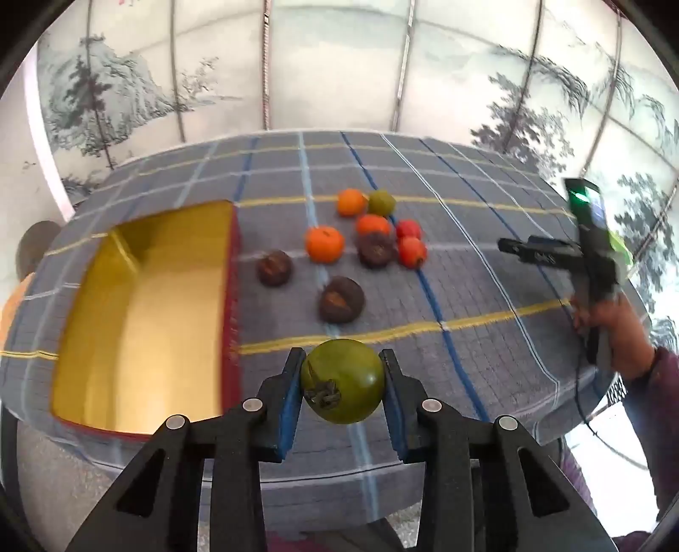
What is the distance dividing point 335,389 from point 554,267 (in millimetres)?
274

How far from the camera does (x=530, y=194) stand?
1.557ft

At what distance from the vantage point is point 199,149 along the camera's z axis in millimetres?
480

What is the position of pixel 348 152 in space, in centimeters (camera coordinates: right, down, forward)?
(1.6, -26.9, 47.0)

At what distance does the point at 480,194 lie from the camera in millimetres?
418

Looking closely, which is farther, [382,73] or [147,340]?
[382,73]

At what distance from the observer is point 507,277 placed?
278mm

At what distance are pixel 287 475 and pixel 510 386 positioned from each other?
20.0 cm

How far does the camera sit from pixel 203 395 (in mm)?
171

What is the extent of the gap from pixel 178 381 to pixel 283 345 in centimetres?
9.6

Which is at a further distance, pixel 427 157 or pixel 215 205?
pixel 427 157

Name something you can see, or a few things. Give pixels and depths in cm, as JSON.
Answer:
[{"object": "green fruit", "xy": [343, 381], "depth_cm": 9.3}, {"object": "gold box", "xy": [140, 314], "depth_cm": 20.8}]

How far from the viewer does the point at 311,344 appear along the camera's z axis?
0.683 feet

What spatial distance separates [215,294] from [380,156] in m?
0.408

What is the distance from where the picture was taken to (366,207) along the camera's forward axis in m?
0.326

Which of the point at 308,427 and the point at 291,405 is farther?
the point at 308,427

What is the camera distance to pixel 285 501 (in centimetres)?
12.9

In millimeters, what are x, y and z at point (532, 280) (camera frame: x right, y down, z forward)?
(256, -10, 281)
